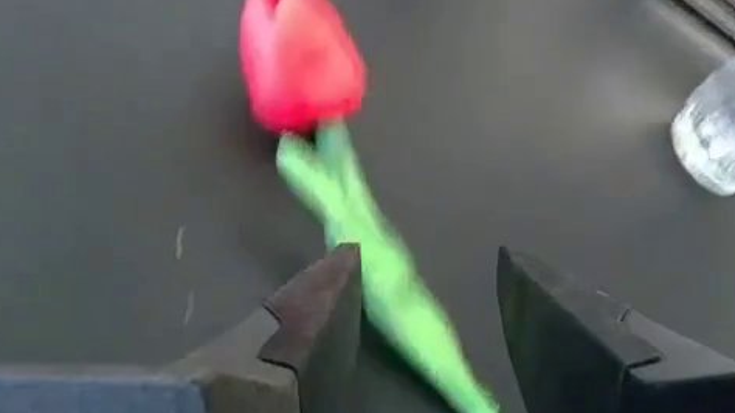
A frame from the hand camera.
<question>How much extra distance from the camera does the point at (431, 106) have compared with the point at (574, 367)? Give it in inches.</question>
<answer>5.0</answer>
<question>Roughly how far is the point at (452, 255) from the point at (661, 138) in the actual scene? Give it in inches.</question>
<answer>6.7</answer>
<question>Estimate how far from the lens the point at (452, 255) is. Give it in inches.</question>
<answer>6.8</answer>
<question>what is the distance from camera to the point at (574, 42) minus the distance to the point at (284, 281)
Give it in inches.</question>
<answer>4.7</answer>
